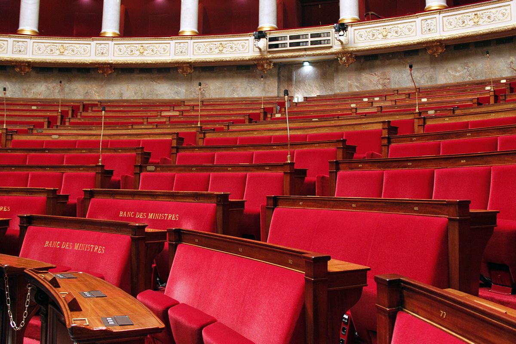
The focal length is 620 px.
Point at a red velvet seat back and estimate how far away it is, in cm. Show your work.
Pixel: (156, 213)
Edge pixels: (88, 208), (216, 219)
Size in pixels = √((216 - 88)² + (219 - 208)²) = 128 px
Real size ≈ 94.6 cm
Distance = focal length · real size / size in pixels = 620 · 94.6 / 128 = 458.2 cm
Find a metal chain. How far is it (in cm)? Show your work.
Pixel: (9, 305)
Edge pixels: (6, 274), (19, 330)
Size in pixels = √((19 - 6)² + (330 - 274)²) = 57 px
Real size ≈ 31.7 cm
Distance = focal length · real size / size in pixels = 620 · 31.7 / 57 = 344.8 cm
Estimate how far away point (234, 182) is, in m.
5.112
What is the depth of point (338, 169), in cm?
477.8
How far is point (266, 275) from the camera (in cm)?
311.2
